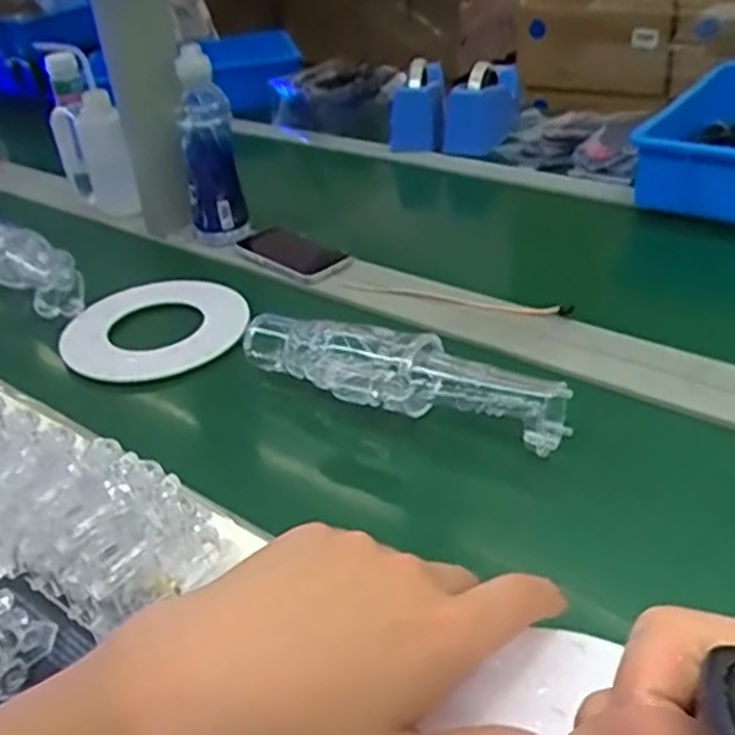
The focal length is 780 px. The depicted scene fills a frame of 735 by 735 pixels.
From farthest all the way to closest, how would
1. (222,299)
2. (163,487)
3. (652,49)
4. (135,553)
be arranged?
(652,49) > (222,299) > (163,487) > (135,553)

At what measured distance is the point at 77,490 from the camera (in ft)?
1.59

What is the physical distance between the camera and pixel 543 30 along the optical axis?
6.756ft

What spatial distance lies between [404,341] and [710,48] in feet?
4.98

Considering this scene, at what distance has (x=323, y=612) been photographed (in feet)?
0.84

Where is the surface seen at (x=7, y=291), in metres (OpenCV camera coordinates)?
(-0.430, -0.091, 0.929)

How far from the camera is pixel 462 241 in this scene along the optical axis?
57.01 inches

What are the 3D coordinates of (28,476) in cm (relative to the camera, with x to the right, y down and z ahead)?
(-22.3, 7.2, 51.1)

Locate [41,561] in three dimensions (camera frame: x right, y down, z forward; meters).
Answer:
(-0.228, 0.136, 0.543)

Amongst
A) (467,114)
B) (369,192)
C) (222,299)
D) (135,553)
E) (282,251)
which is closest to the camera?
(135,553)

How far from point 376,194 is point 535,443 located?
84.2 centimetres

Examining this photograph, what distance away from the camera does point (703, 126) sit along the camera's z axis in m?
1.15

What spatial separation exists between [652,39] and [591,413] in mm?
1602

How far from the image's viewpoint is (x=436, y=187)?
1336 millimetres

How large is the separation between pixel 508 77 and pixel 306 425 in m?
0.78

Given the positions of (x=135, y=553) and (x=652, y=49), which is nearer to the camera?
(x=135, y=553)

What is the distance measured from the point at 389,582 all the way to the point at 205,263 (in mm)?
812

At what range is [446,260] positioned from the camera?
150.2 cm

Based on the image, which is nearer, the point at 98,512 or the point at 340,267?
the point at 98,512

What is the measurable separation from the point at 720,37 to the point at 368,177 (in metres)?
0.99

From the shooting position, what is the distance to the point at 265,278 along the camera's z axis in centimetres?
92.4

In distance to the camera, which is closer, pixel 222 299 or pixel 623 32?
pixel 222 299

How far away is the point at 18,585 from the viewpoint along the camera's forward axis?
53.7 cm
